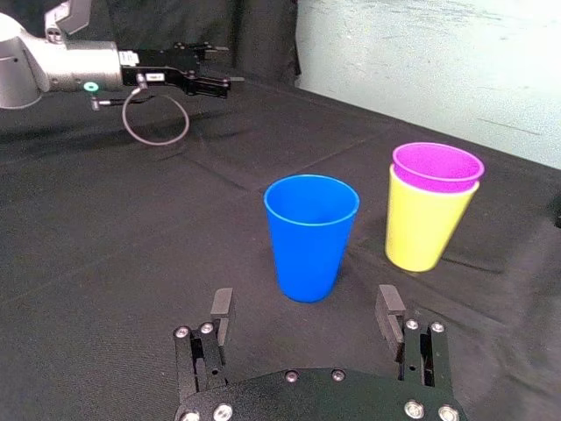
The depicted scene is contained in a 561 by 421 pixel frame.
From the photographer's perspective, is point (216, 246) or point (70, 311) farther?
point (216, 246)

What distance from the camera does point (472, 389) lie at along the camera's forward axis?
0.210 meters

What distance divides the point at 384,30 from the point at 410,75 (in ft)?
0.429

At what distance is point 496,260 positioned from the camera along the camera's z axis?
307mm

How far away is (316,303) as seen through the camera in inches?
10.38

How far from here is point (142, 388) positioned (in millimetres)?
207

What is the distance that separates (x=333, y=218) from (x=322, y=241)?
52 millimetres

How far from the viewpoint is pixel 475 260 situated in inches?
12.07

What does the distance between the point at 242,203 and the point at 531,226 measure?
0.300 meters

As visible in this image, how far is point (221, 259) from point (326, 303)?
99mm

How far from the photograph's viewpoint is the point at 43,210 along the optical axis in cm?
35.8

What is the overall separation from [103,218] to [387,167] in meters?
0.341

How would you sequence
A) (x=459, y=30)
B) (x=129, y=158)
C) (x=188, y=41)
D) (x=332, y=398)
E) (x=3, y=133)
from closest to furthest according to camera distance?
1. (x=332, y=398)
2. (x=129, y=158)
3. (x=3, y=133)
4. (x=459, y=30)
5. (x=188, y=41)

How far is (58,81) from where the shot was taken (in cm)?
38.6

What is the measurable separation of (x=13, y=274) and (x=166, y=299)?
136mm

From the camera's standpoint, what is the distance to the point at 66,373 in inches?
8.42

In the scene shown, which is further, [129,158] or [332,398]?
[129,158]

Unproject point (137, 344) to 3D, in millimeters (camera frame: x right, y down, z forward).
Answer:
(-99, 87, 232)

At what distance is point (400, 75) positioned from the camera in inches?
33.52

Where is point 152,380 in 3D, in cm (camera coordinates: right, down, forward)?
(-8.1, 10.1, 21.2)

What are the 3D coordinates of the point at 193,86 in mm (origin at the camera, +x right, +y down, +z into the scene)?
(-115, -164, 435)

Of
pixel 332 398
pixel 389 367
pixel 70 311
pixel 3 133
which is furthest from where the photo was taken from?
pixel 3 133

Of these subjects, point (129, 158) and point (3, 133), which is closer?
point (129, 158)
